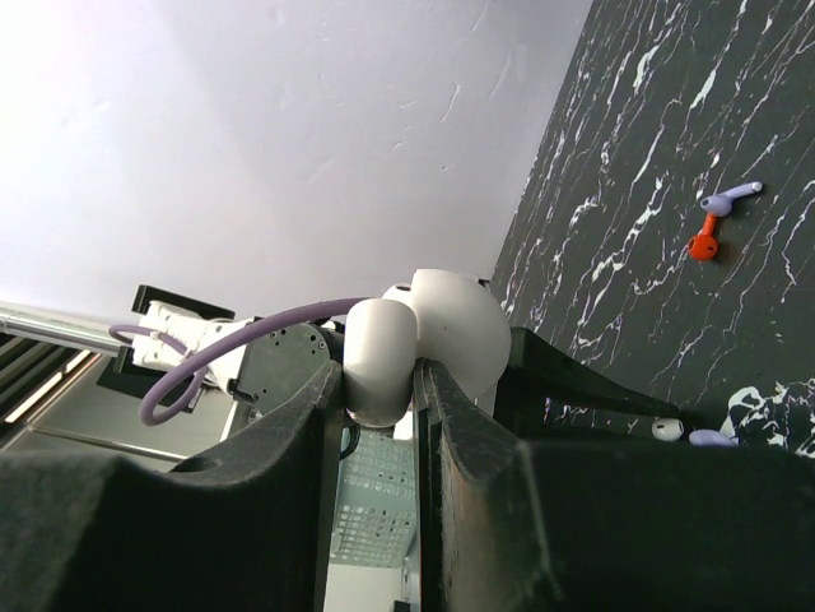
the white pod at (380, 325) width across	0.019 metres
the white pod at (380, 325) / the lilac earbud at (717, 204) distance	0.258 metres
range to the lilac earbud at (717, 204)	0.294 metres
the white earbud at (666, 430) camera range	0.292 metres
